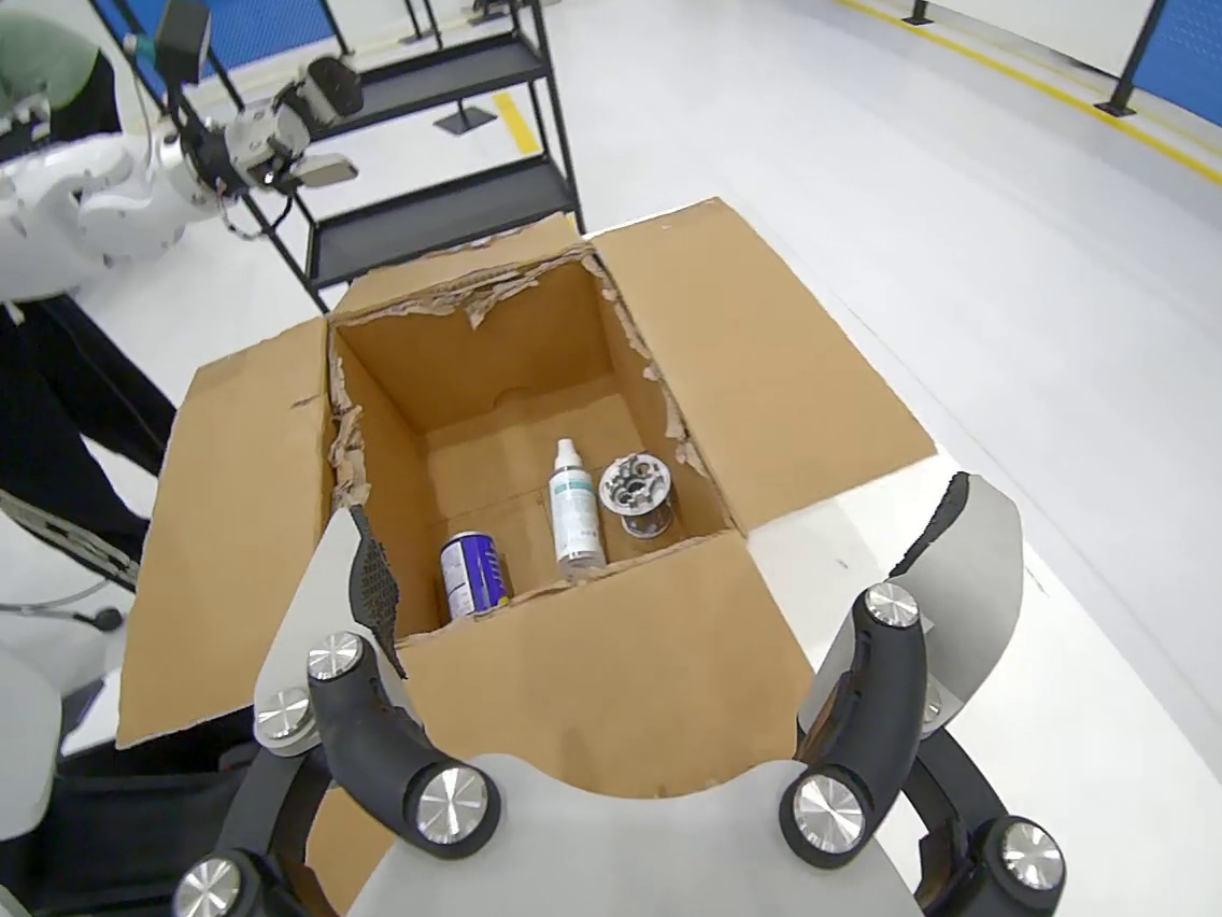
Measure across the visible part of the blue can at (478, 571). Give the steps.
Physical span ≈ 4.3 cm
Endpoints: (444, 579), (500, 566)
Span in pixels = √((500 - 444)² + (579 - 566)²) = 57 px
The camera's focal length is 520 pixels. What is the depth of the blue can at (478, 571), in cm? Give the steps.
Distance from the camera = focal length · physical span / span in pixels = 520 · 4.3 / 57 = 39.2 cm
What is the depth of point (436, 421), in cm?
53.3
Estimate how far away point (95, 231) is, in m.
0.43
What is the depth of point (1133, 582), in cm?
99.8
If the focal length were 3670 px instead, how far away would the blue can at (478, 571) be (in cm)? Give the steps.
Distance from the camera = focal length · physical span / span in pixels = 3670 · 4.3 / 57 = 276.9 cm
